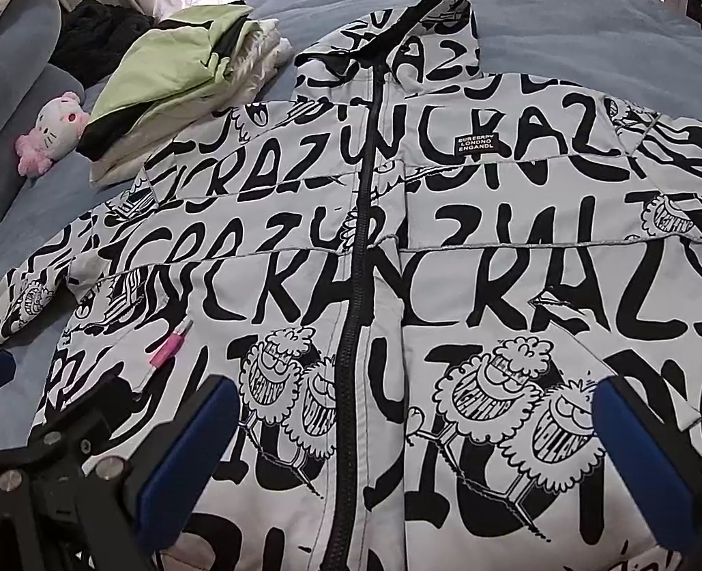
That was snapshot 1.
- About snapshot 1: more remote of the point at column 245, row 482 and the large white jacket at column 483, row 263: The large white jacket at column 483, row 263.
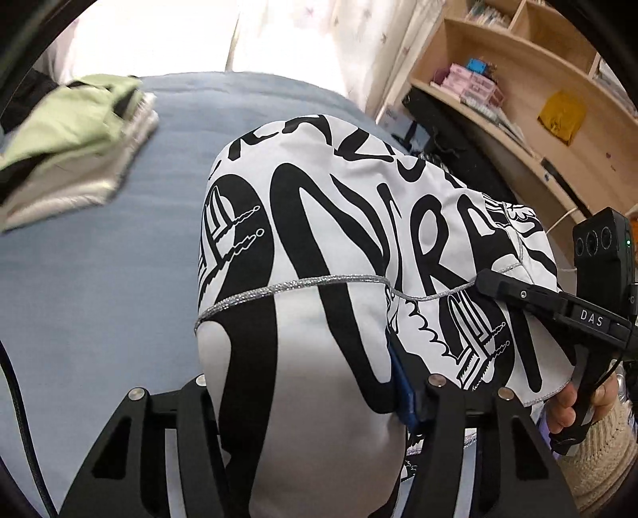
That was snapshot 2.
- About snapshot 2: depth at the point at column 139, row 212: 0.260m.
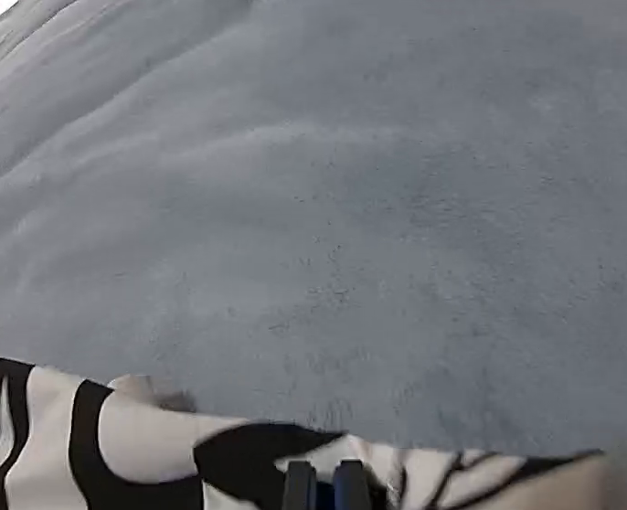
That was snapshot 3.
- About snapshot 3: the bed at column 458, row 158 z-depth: 0.172m.
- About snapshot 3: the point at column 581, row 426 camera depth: 0.107m.
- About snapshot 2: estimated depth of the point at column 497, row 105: 0.674m.
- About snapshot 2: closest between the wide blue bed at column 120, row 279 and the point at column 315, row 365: The point at column 315, row 365.
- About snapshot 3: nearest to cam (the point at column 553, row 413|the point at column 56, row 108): The point at column 553, row 413.
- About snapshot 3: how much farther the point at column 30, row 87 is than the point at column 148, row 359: 0.271m.
